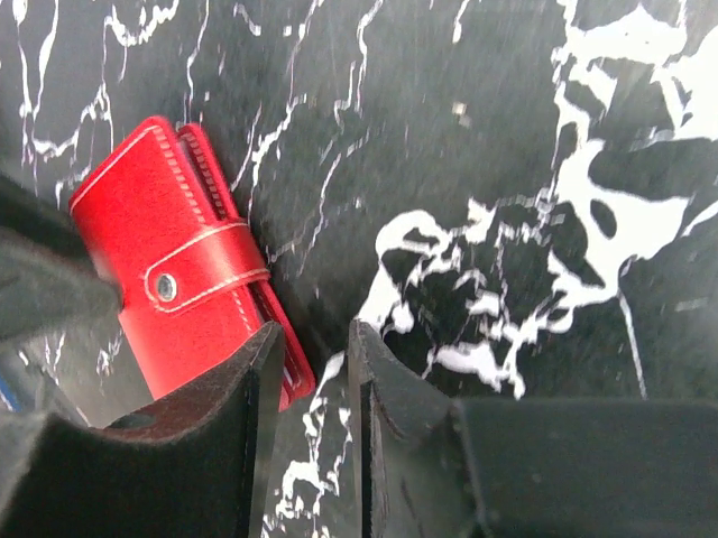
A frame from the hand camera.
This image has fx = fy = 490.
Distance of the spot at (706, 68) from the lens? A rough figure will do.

97 mm

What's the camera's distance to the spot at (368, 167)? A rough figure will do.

140 mm

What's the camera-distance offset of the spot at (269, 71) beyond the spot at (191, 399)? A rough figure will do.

67 mm

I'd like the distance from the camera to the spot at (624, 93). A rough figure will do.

104 mm

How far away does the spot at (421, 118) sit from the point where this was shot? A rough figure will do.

128 mm

